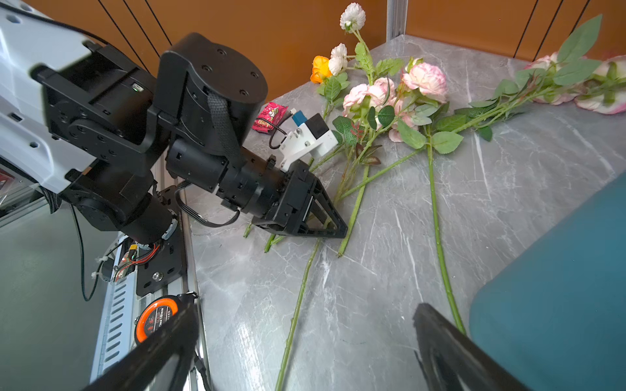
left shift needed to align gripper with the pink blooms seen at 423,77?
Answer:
no
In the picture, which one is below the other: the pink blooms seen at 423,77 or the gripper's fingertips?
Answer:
The gripper's fingertips.
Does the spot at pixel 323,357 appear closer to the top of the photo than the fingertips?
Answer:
No.
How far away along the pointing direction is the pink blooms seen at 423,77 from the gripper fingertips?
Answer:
Approximately 27.7 centimeters.
